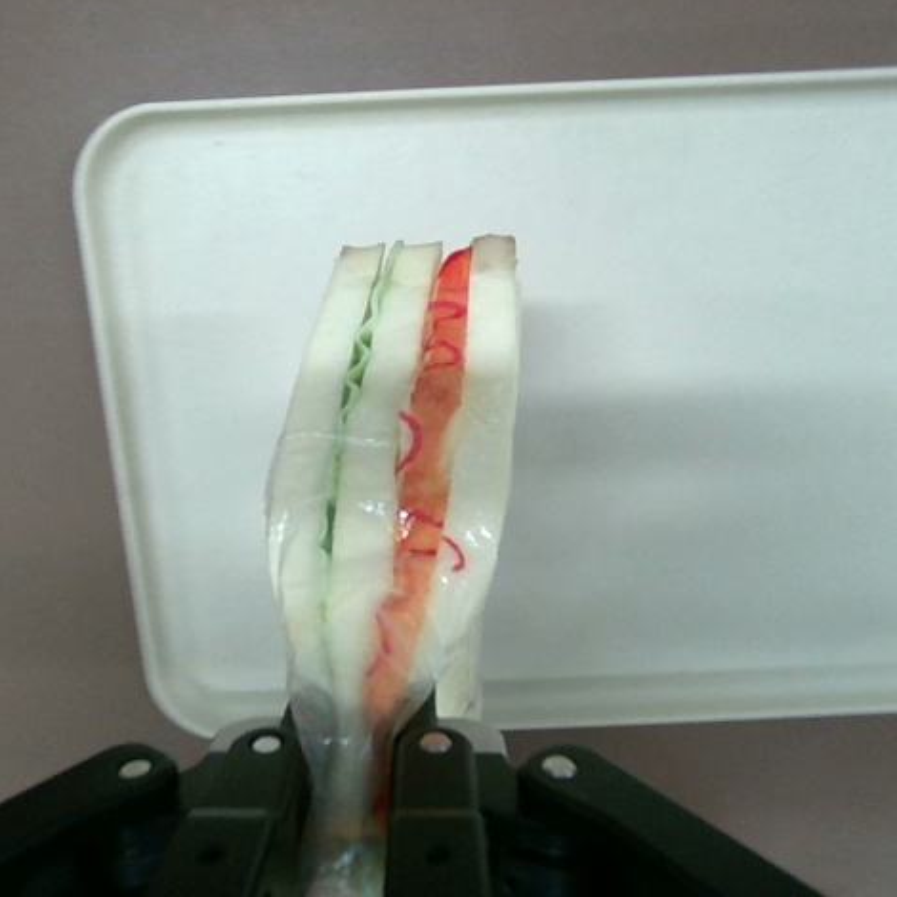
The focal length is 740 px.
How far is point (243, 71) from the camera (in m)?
0.277
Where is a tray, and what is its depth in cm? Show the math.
Position in the image: (806, 399)
Endpoints: (551, 84), (580, 726)
Span in pixels = √((580 − 551)² + (726 − 84)²) = 643 px
Actual span ≈ 27.0 cm
Depth = focal length × actual span ÷ span in pixels = 740 × 27.0 ÷ 643 = 31.1 cm
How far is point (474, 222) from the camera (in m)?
0.288
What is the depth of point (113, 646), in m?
0.334
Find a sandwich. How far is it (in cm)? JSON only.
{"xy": [397, 497], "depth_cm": 13.8}
